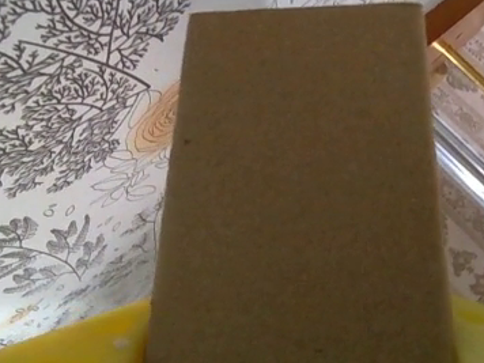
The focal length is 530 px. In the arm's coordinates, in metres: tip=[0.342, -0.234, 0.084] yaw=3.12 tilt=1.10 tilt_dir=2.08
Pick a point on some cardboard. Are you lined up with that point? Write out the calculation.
Cardboard: at (301, 336)
Where the gripper would land if lowered vertically: (56, 74)
Error right in the picture ≈ 0.001 m
Error up in the picture ≈ 0.026 m, ignoring height (the point only appears below the landing spot because of the viewpoint)
Picture right, in the arm's axes = (cos(yaw), sin(yaw)) = (cos(3.12), sin(3.12)) = (-1.000, 0.022)
Picture up, in the arm's axes = (-sin(yaw), cos(yaw)) = (-0.022, -1.000)
Move = error right × picture right + error up × picture up = 0.001 × (-1.000, 0.022) + 0.026 × (-0.022, -1.000) = (-0.002, -0.026) m
New position = tip + move = (0.342, -0.234) + (-0.002, -0.026) = (0.340, -0.260) m
Distance to move = √((-0.002)² + (-0.026)²) = 0.026 m
Lined up (within 0.02 m)? 0.026 ≥ 0.02, so no
